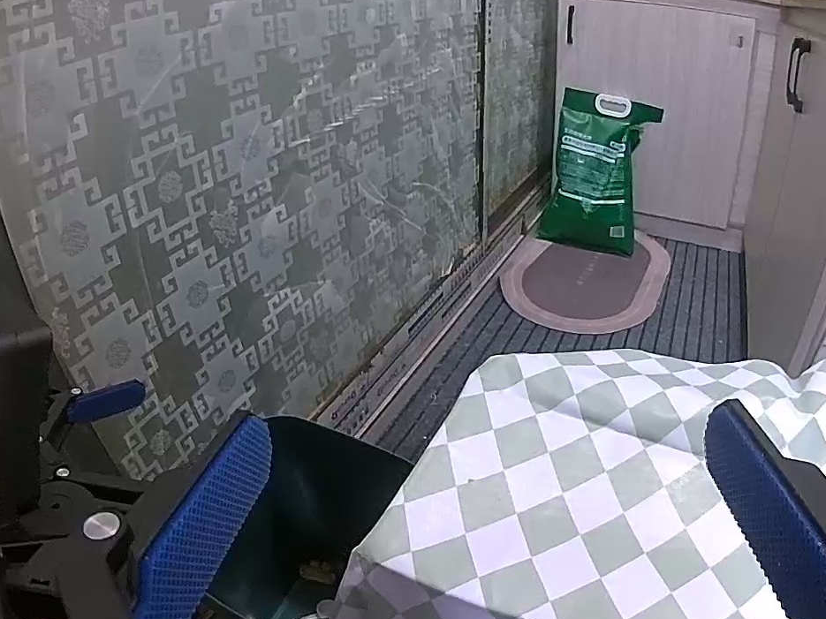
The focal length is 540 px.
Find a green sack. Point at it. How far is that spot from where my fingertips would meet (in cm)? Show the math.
Where the fingertips would meet: at (489, 401), depth ≈ 12.9 cm
Green sack: at (592, 204), depth ≈ 140.8 cm
Ahead = object depth − fingertip depth = 140.8 − 12.9 = 127.9 cm
Right of the fingertips ≈ 28.1 cm
Down from the fingertips ≈ -16.2 cm
Straight-line distance = √(ahead² + right² + down²) = √(127.9² + 28.1² + (-16.2)²) = 131.9 cm
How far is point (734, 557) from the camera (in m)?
0.23
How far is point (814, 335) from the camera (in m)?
0.57
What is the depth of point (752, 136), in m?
1.29
